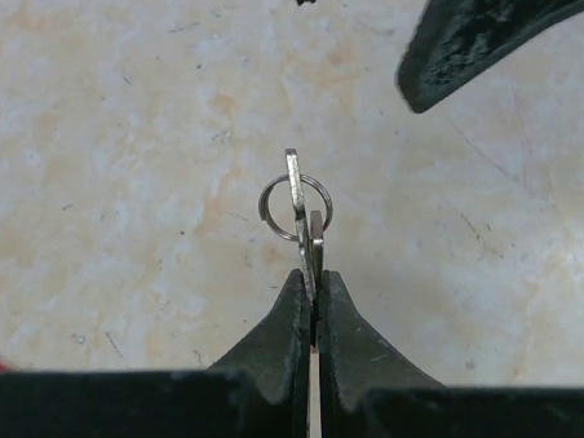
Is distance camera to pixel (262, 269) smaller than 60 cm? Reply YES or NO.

YES

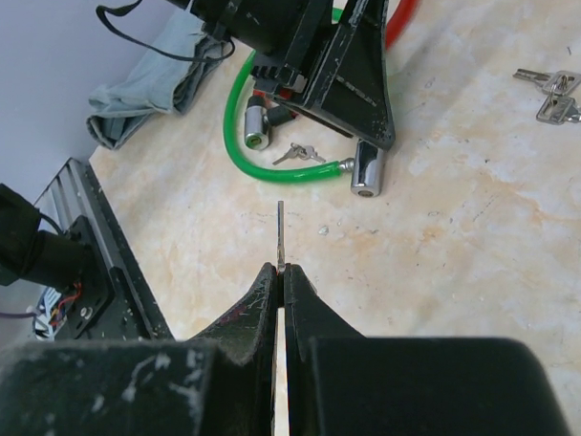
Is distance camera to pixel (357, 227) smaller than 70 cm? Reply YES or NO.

YES

